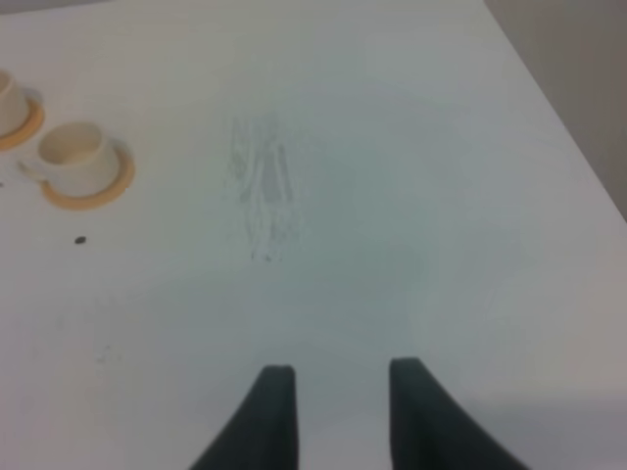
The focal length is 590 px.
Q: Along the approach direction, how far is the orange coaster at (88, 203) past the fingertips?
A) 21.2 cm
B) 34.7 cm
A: B) 34.7 cm
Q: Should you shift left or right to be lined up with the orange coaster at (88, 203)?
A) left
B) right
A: A) left
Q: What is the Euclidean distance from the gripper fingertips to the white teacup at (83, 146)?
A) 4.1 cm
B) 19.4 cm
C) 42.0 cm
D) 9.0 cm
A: C) 42.0 cm
